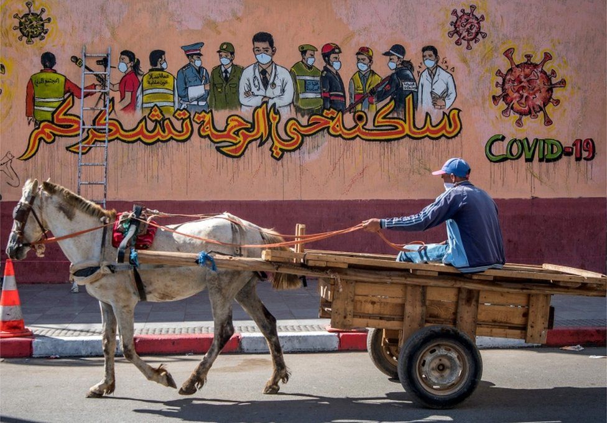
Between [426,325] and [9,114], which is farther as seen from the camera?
[9,114]

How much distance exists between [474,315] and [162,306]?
5.76m

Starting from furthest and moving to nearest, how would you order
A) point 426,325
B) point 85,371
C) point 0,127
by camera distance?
point 0,127 → point 85,371 → point 426,325

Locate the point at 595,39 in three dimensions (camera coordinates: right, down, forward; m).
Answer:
(5.30, -3.12, 13.45)

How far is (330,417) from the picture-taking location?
597cm

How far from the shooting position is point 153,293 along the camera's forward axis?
6.68 meters

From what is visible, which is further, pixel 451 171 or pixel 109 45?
pixel 109 45

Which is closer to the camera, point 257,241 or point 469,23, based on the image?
point 257,241

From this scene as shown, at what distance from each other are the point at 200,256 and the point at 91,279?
3.32 ft

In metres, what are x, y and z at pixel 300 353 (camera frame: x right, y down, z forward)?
(-0.04, 1.64, 8.54)

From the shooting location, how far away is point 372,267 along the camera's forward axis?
20.4ft

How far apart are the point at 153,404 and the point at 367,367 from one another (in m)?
2.42

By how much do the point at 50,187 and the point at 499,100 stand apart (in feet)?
29.8

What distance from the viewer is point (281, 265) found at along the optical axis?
6.16m

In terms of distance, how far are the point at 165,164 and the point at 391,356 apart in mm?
6920

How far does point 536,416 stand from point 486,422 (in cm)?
47

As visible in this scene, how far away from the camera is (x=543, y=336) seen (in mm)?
6297

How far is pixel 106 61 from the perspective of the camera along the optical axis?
12.7 m

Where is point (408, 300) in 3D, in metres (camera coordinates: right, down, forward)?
(0.88, 0.75, 6.23)

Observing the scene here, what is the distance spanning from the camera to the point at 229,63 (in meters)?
12.9

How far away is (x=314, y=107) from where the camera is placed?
42.6 feet

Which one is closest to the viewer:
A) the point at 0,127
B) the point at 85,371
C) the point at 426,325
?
the point at 426,325

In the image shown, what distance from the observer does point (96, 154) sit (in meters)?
12.8
